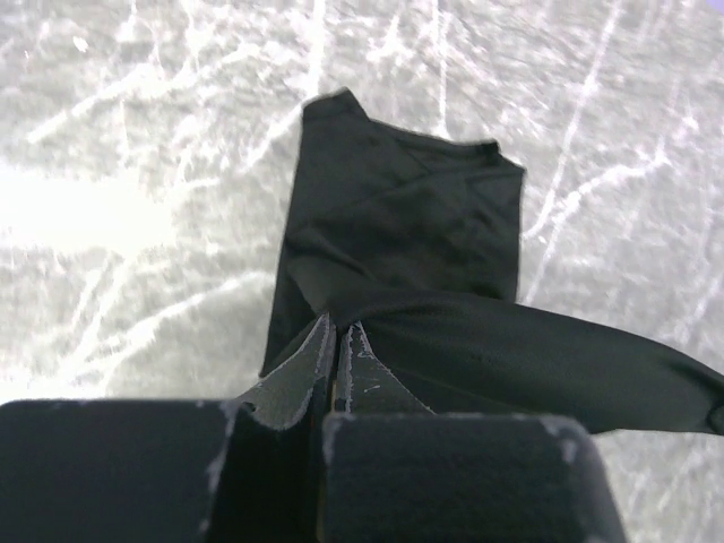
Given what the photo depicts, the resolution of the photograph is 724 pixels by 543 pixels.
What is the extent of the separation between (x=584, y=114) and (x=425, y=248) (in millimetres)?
226

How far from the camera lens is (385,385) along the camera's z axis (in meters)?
0.088

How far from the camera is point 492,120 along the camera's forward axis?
15.10 inches

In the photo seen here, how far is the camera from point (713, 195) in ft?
1.649

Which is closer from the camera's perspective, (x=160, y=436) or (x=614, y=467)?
(x=160, y=436)

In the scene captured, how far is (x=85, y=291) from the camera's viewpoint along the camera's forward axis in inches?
10.54

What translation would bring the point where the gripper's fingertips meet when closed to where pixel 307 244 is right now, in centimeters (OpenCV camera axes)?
(-3.2, -3.9, 16.5)

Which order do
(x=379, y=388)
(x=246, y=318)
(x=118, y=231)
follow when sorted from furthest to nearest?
(x=246, y=318) → (x=118, y=231) → (x=379, y=388)

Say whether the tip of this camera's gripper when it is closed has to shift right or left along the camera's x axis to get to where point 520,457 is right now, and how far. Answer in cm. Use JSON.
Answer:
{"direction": "right", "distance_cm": 1.7}

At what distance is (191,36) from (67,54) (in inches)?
2.94

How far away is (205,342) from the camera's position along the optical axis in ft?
0.964

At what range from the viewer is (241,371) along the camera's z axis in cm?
30.3

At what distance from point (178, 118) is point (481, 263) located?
0.823 ft

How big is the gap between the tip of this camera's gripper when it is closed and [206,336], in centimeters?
17.6

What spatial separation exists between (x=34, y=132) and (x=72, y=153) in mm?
22

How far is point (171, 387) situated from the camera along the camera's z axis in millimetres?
286

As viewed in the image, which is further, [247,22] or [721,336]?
[721,336]

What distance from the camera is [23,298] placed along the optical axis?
0.256m

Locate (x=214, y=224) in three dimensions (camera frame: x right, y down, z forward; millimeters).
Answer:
(-98, -33, 296)

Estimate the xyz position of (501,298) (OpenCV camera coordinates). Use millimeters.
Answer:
(118, 20, 369)

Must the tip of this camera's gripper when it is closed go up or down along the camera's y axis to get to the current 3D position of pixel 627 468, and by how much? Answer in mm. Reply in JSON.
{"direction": "down", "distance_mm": 180}

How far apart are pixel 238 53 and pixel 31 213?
0.166m

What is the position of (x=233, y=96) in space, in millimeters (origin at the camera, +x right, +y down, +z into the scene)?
(-87, -121, 301)

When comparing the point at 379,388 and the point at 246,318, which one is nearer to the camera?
the point at 379,388

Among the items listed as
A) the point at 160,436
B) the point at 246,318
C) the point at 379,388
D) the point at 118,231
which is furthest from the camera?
the point at 246,318

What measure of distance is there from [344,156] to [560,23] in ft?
0.871

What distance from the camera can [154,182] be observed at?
0.283m
